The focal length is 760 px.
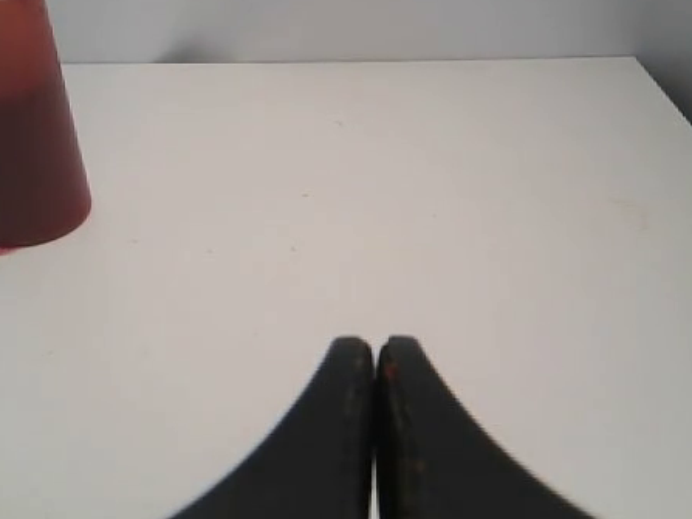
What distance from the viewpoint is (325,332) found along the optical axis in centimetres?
39.8

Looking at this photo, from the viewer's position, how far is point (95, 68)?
683 mm

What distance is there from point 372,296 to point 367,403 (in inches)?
12.73

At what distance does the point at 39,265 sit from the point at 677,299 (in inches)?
14.11

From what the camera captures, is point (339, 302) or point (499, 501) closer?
point (499, 501)

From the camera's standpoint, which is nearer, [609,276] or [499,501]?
[499,501]

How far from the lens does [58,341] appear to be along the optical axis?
0.394 m

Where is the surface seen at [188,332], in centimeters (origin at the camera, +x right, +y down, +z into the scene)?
(-8.1, 3.7, 39.9)

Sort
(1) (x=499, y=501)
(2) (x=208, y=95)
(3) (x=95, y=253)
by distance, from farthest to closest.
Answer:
1. (2) (x=208, y=95)
2. (3) (x=95, y=253)
3. (1) (x=499, y=501)

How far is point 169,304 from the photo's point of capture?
1.368 ft

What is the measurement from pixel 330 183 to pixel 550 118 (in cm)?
19.9

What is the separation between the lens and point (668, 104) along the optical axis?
613mm

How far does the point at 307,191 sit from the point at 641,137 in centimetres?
26.0

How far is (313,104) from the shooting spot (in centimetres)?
62.1

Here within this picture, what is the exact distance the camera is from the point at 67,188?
0.464 metres

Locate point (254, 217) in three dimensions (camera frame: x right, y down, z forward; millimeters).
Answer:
(-58, -27, 484)

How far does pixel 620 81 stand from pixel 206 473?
1.654ft

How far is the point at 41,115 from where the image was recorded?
1.431 ft

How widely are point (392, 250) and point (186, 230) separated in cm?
12.8

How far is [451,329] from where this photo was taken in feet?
1.309

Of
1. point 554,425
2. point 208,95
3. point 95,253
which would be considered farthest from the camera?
point 208,95

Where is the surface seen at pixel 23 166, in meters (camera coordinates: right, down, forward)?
(-0.183, -0.053, 0.439)
